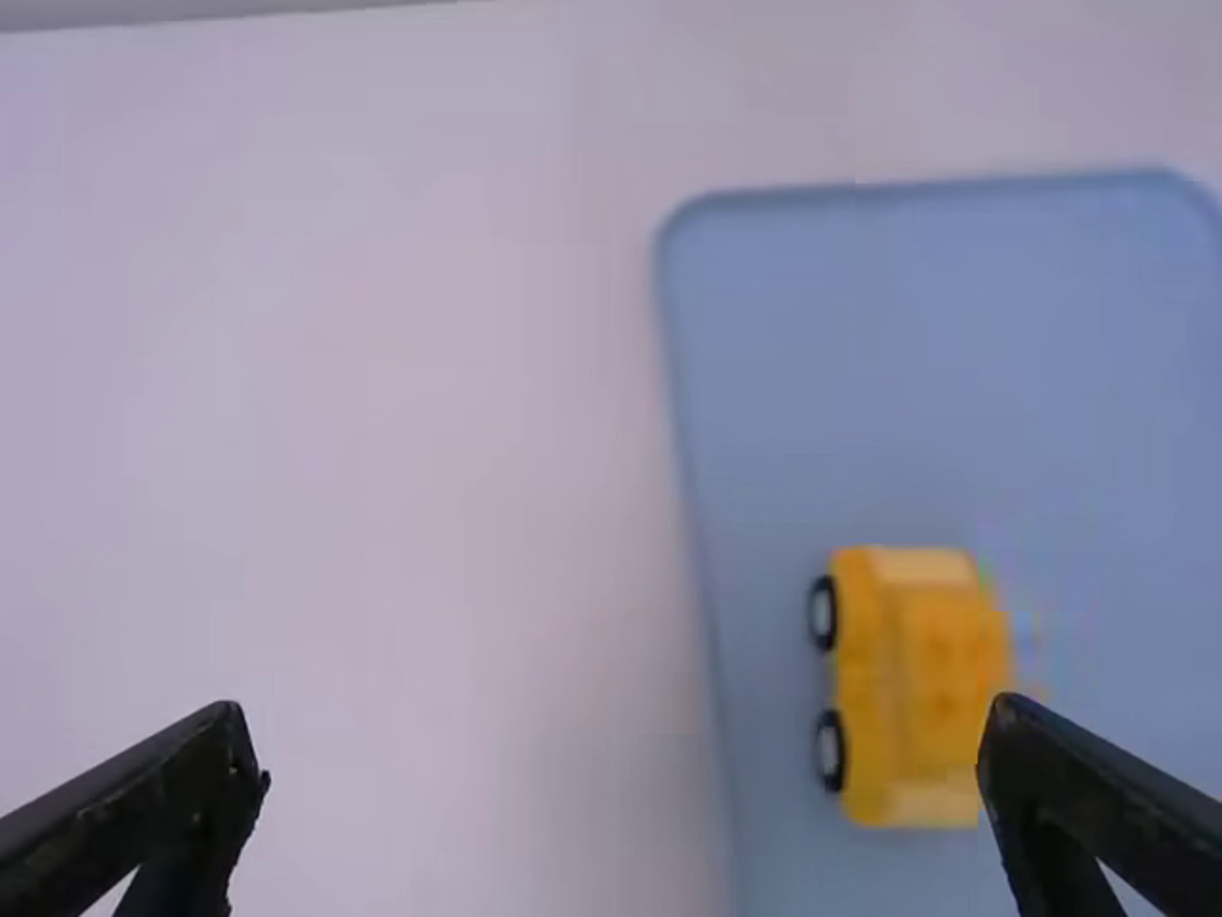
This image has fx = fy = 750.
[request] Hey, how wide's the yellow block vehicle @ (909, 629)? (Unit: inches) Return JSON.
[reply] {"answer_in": 2.3}
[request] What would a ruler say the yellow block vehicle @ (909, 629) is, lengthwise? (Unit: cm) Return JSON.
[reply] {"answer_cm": 9.2}
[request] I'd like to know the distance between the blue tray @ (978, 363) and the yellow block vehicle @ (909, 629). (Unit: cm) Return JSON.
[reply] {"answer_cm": 15.1}
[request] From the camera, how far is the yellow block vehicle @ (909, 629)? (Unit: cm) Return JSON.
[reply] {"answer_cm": 23.5}
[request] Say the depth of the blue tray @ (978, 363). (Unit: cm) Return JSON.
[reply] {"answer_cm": 32.9}
